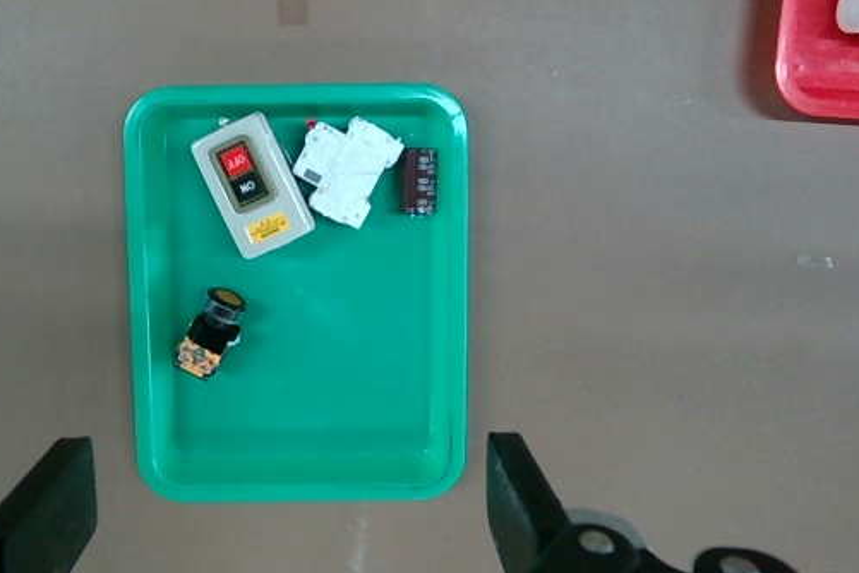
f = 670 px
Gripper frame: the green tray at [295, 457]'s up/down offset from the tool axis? Down by 0.190 metres
